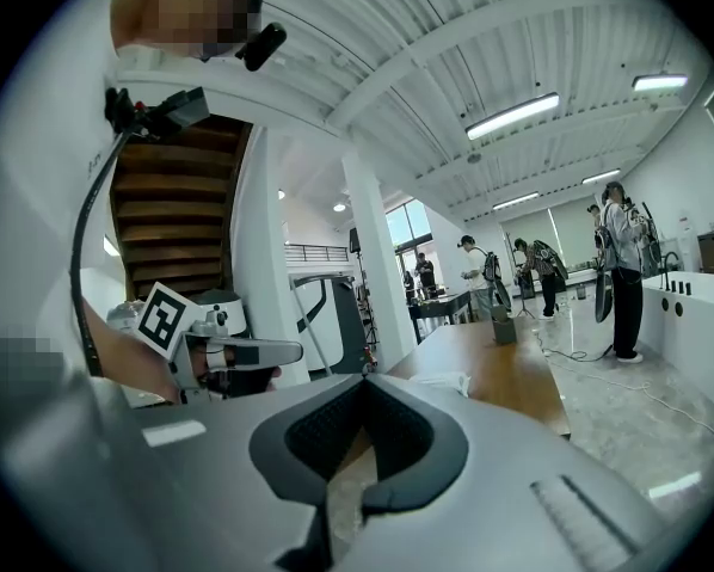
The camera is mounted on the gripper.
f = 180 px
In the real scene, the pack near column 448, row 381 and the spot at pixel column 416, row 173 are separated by 3.23 m, point to point.
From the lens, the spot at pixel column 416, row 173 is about 2.69 m away.
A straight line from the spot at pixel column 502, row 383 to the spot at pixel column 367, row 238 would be 1.48 m long.
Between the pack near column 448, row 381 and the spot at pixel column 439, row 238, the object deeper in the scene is the spot at pixel column 439, row 238.
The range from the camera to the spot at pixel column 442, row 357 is 0.72 m.
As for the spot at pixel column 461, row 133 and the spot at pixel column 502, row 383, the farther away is the spot at pixel column 461, row 133.
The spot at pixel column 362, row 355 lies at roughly 1.68 m from the camera.
